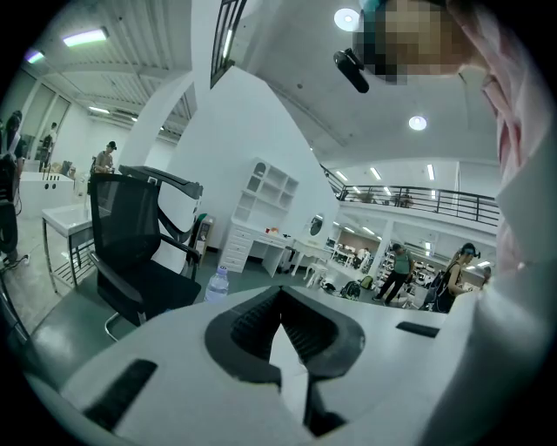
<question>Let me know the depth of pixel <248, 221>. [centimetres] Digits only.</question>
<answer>226.2</answer>
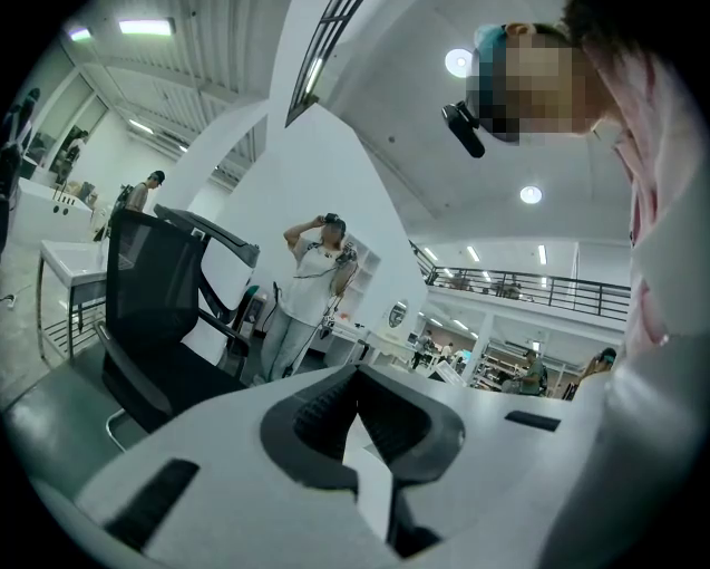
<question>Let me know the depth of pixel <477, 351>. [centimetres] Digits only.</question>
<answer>341.3</answer>
